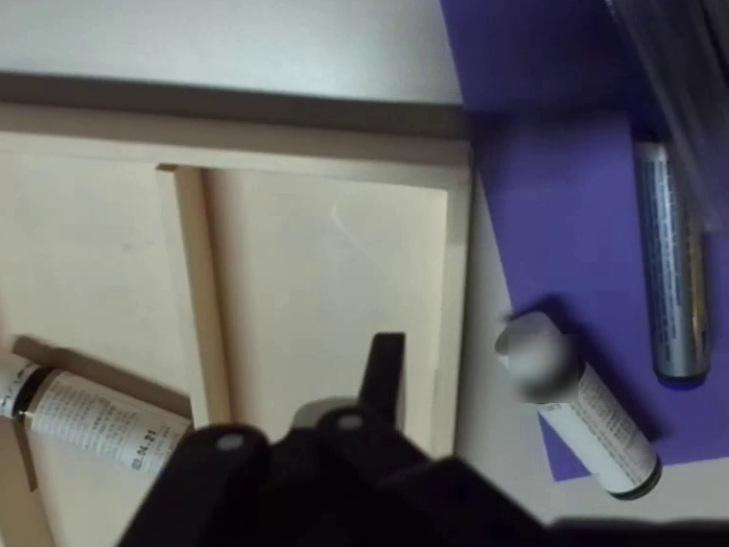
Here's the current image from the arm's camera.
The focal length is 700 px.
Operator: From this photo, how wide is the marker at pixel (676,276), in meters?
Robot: 0.019 m
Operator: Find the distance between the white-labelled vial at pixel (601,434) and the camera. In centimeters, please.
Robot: 24.1 cm
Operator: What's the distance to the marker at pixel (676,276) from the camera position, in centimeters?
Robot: 22.2 cm
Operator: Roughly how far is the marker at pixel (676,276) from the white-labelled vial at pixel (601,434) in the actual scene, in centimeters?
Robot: 6.0 cm
